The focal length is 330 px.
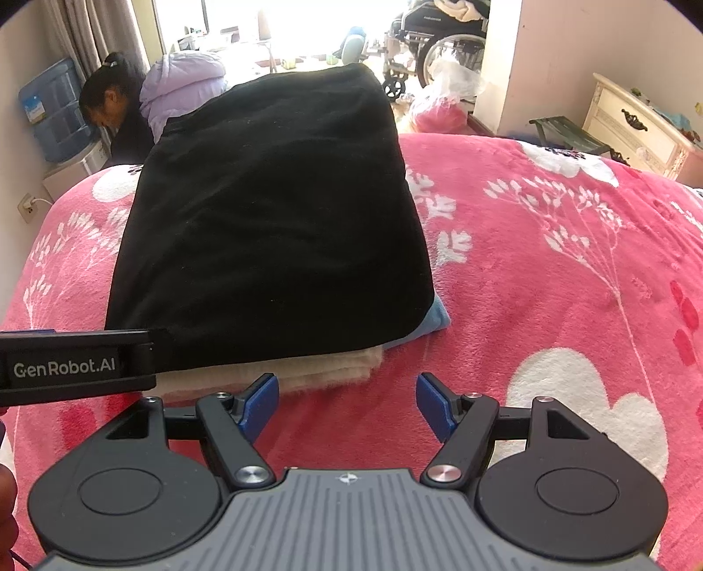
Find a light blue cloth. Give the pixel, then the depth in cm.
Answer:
(433, 322), 21.4 cm

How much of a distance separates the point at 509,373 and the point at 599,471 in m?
0.18

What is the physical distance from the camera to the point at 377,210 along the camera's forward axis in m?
0.19

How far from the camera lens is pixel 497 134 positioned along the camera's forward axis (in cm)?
126.2

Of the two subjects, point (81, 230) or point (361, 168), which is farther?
point (81, 230)

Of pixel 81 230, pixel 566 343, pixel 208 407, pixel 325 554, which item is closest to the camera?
pixel 325 554

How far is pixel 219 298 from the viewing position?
0.579 ft

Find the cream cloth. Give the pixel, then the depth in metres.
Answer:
(324, 370), 0.186 metres

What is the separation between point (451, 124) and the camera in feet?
4.34

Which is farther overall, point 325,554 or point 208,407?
point 208,407

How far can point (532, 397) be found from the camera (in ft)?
0.65

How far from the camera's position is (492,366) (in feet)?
0.69

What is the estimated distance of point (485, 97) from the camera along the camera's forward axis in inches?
49.15

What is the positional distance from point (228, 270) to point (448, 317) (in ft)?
0.48

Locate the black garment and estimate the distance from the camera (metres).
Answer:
[271, 221], 0.191 metres

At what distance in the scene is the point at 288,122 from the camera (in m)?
0.22

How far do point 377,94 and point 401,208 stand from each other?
11.4 centimetres

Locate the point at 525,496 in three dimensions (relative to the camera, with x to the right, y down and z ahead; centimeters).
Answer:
(3.0, 3.4, 4.4)

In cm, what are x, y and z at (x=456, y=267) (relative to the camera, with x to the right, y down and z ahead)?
(8.4, -2.7, 25.3)

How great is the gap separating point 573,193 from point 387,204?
302mm
